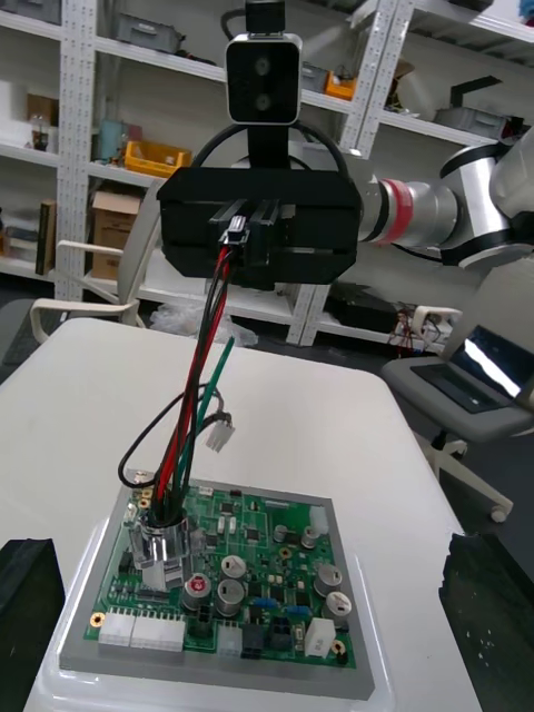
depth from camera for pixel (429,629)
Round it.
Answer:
48 cm, roughly.
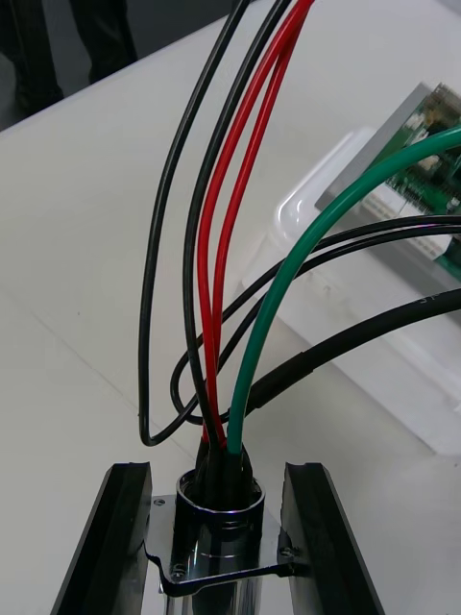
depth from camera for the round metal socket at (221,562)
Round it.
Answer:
9 cm, roughly.
